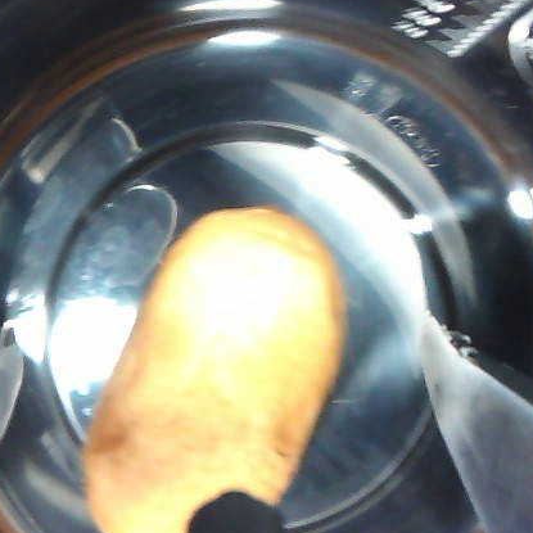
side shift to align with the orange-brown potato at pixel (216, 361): Left: 0.2 cm.
